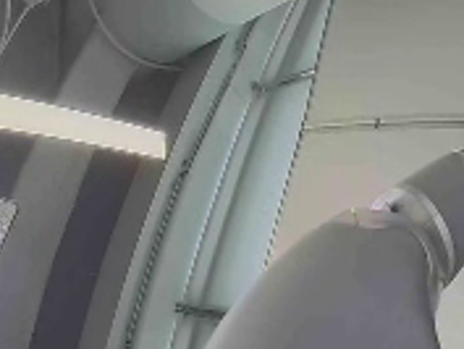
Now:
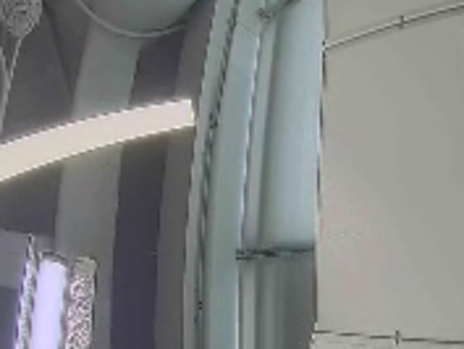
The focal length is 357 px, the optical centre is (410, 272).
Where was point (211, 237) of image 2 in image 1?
[155, 279]
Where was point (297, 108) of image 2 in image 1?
[266, 184]
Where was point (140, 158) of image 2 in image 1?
[106, 172]
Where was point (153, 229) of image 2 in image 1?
[101, 248]
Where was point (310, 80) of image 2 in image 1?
[284, 161]
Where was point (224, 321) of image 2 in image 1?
out of view
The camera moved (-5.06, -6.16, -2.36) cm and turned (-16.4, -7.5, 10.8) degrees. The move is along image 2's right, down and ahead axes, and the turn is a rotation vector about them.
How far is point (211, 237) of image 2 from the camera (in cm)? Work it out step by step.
Match in image 1: (155, 279)
Lens distortion: too large to triangulate
Depth ≈ 163.3 cm
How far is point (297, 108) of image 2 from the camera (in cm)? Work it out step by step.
Match in image 1: (266, 184)
Lens distortion: too large to triangulate
Depth ≈ 178.6 cm
